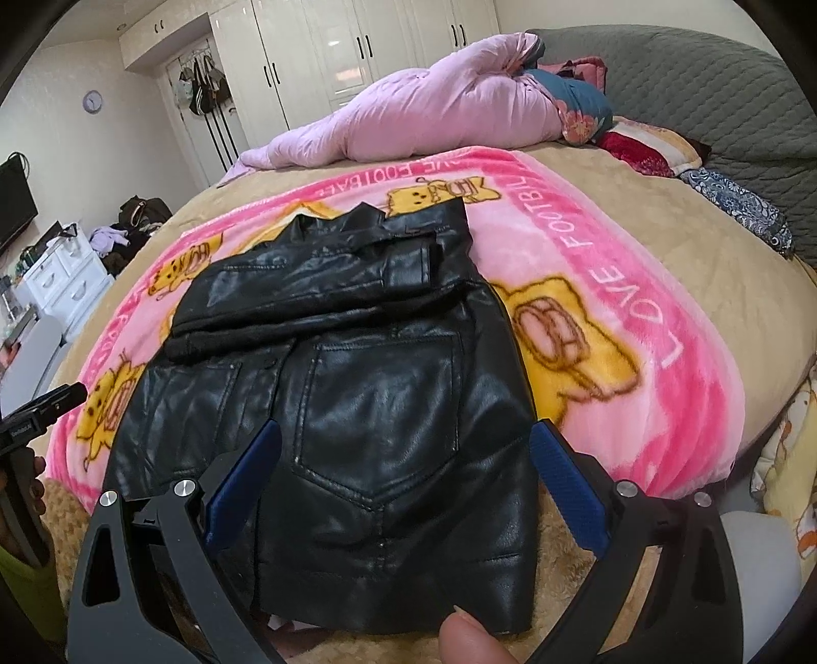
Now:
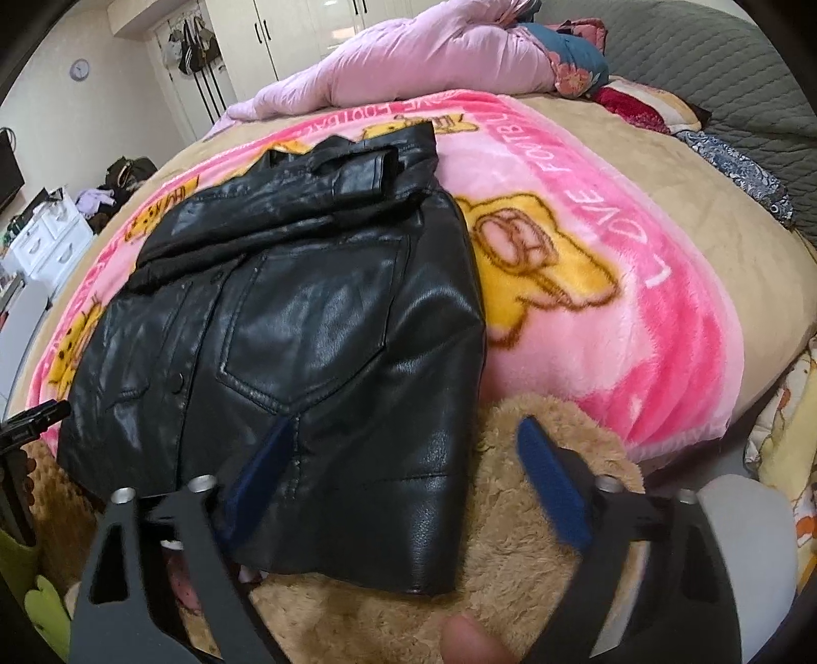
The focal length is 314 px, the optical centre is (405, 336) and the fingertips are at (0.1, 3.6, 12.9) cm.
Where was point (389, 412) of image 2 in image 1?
[466, 503]
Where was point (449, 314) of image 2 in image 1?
[511, 422]
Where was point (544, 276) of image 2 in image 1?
[579, 371]
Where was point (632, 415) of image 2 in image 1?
[648, 478]
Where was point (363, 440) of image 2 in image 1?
[448, 529]
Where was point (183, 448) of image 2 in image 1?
[259, 531]
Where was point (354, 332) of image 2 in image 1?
[425, 433]
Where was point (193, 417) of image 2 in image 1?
[268, 503]
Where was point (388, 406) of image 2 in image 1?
[465, 498]
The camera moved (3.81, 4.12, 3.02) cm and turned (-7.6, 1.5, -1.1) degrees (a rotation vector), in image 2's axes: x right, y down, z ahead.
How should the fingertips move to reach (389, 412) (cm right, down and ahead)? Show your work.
Match in image 1: (466, 503)
Lens distortion: too large to triangulate
Depth ≈ 14.3 cm
Right of the camera = (x - centre x) · depth / focal length = (389 - 405) · 14.3 / 314 = -0.7 cm
Down from the camera = (y - centre y) · depth / focal length = (412 - 336) · 14.3 / 314 = 3.5 cm
Offset = (right, down, depth) - fingertips = (-0.7, 3.5, 14.3) - (0.1, 3.6, 12.9) = (-0.8, -0.1, 1.4) cm
Would the fingertips close on that exact spot? maybe
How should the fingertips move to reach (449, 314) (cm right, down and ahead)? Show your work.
Match in image 1: (511, 422)
Lens distortion: too large to triangulate
Depth ≈ 16.3 cm
Right of the camera = (x - centre x) · depth / focal length = (449 - 405) · 16.3 / 314 = 2.3 cm
Down from the camera = (y - centre y) · depth / focal length = (314 - 336) · 16.3 / 314 = -1.1 cm
Offset = (right, down, depth) - fingertips = (2.3, -1.1, 16.3) - (0.1, 3.6, 12.9) = (2.2, -4.7, 3.4) cm
Would the fingertips close on that exact spot? no
